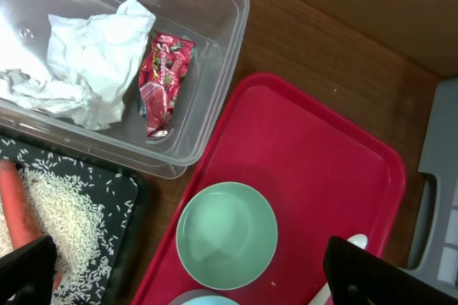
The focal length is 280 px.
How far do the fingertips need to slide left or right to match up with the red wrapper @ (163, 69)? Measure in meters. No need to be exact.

left: 0.03 meters

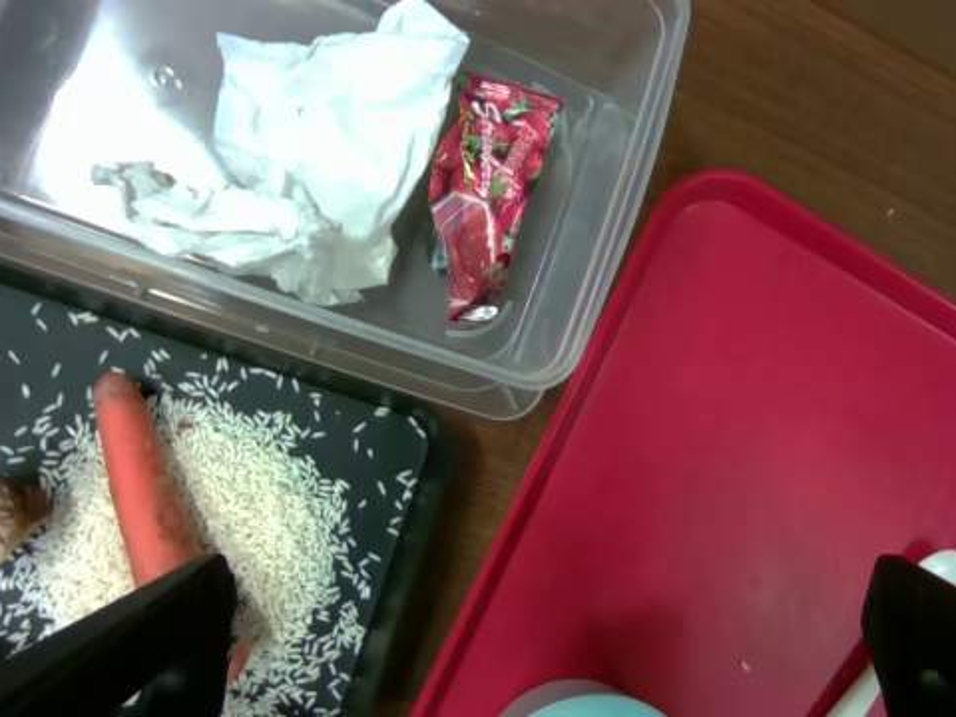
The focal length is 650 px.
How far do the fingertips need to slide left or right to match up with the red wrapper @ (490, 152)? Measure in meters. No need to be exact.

left: 0.03 meters

